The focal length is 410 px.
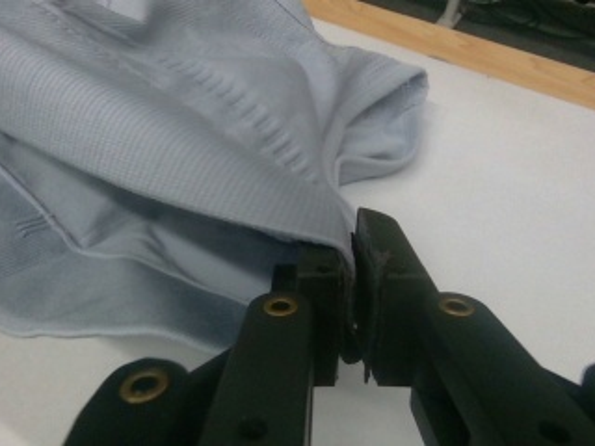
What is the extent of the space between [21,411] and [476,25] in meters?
1.853

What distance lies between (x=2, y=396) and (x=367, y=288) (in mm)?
196

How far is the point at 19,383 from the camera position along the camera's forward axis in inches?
7.58

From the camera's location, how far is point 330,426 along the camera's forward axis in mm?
186

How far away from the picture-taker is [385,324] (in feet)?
0.255

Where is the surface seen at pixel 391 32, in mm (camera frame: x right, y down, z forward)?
(99, -201, 422)

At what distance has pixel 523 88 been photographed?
34.2 cm

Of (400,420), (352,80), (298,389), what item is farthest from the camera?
(352,80)

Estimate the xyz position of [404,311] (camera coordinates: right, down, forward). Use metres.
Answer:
(0.020, 0.017, 0.077)

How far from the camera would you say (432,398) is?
0.224 feet

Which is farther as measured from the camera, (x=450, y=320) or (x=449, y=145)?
(x=449, y=145)

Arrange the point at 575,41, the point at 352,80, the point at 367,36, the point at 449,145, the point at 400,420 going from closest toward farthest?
1. the point at 400,420
2. the point at 352,80
3. the point at 449,145
4. the point at 367,36
5. the point at 575,41

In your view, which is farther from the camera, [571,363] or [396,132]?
[396,132]

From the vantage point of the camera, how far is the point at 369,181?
0.895ft

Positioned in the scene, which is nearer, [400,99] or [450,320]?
[450,320]

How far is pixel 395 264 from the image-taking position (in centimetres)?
8.1

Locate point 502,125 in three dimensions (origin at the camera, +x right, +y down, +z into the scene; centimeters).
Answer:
(16.0, -7.6, 31.1)

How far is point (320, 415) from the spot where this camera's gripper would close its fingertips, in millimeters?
114

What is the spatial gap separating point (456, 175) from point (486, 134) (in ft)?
0.179

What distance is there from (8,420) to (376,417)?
0.168 meters

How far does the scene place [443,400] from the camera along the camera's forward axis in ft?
0.215

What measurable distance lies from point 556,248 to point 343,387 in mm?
161

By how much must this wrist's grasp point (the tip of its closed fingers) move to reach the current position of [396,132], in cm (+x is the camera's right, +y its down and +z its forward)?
(5.3, -6.4, 14.7)

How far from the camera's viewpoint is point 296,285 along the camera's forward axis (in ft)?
0.264

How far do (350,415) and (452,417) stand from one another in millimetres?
140

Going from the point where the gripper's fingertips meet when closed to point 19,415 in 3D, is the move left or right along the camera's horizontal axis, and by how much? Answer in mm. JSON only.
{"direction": "left", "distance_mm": 137}

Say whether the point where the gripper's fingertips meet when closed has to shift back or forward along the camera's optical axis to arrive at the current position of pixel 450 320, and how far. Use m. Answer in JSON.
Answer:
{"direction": "back", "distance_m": 0.045}
